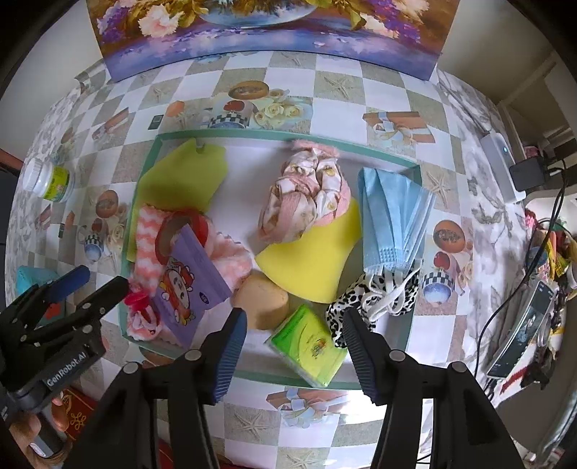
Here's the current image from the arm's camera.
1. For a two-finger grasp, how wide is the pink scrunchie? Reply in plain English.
For the pink scrunchie, the width is 5.6 cm.
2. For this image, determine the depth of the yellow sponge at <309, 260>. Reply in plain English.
The photo places the yellow sponge at <309, 260> at a depth of 18.2 cm.
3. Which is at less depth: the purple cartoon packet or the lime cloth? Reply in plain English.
Weighing the purple cartoon packet against the lime cloth for camera distance, the nearer is the purple cartoon packet.
